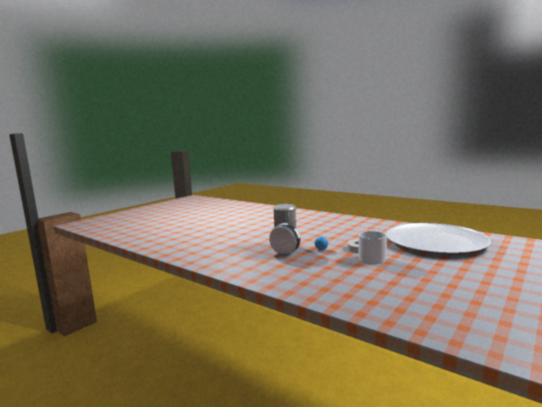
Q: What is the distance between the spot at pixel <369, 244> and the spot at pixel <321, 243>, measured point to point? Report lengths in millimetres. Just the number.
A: 151
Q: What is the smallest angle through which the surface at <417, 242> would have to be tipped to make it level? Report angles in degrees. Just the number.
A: 0
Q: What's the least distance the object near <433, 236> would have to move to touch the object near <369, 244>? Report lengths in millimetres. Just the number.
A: 69
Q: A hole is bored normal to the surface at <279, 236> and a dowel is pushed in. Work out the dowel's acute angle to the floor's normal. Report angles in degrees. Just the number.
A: 90
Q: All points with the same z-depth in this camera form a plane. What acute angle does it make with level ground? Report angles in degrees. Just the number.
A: 78
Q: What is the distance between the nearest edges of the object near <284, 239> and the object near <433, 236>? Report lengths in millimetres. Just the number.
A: 262
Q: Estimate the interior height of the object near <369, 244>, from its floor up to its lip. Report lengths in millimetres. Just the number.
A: 63
